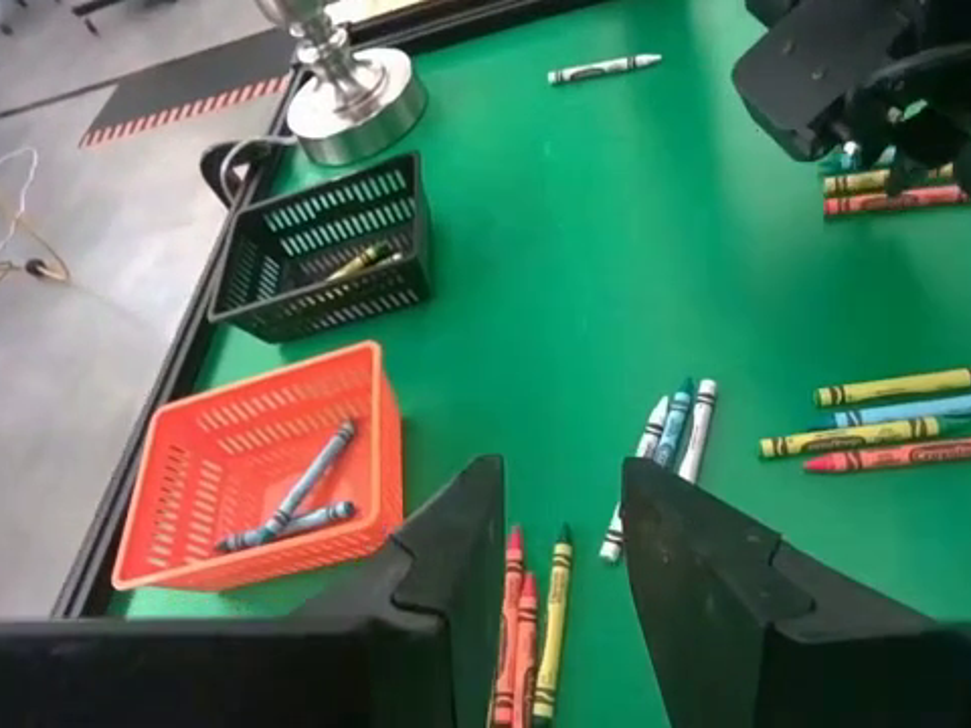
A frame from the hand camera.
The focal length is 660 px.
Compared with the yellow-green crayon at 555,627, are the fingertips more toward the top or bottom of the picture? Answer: top
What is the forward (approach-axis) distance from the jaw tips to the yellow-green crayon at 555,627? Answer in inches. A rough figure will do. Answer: 6 in
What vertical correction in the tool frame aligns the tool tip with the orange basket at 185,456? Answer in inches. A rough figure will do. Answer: down by 5 in
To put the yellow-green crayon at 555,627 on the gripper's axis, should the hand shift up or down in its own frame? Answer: down
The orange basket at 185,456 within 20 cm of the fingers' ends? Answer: no
